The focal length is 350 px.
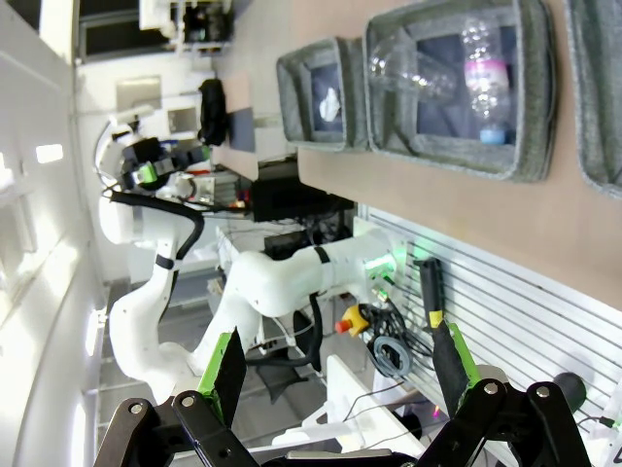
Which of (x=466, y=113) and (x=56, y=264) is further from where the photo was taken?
(x=56, y=264)

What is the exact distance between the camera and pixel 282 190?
6.495 ft

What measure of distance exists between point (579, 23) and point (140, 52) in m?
6.255

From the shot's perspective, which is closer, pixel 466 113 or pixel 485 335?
pixel 466 113

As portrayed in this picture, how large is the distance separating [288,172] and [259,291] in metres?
1.392

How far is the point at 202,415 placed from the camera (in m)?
0.090

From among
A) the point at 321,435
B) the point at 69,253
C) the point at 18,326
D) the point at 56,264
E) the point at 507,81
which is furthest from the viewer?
the point at 69,253

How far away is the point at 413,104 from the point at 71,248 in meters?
4.548

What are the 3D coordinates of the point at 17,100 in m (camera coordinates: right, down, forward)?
(-2.797, -1.360, 2.357)

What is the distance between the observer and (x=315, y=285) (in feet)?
2.729

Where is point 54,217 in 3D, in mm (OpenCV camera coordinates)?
(-2904, -291, 3337)

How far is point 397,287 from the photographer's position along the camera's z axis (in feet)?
2.930

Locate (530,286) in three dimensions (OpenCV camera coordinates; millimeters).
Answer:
(394, 77, 549)

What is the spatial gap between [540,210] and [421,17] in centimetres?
32.1

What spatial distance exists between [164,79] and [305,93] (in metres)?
5.508

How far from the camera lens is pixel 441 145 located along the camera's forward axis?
50.1cm

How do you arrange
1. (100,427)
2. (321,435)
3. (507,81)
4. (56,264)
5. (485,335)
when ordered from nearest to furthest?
1. (507,81)
2. (485,335)
3. (321,435)
4. (100,427)
5. (56,264)

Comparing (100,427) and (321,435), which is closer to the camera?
(321,435)

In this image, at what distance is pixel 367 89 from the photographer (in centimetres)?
52.2

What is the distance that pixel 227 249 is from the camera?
2501 mm

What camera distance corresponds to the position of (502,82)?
34.7 cm

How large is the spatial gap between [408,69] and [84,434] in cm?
347.5

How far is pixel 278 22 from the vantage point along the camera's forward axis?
123.34 inches
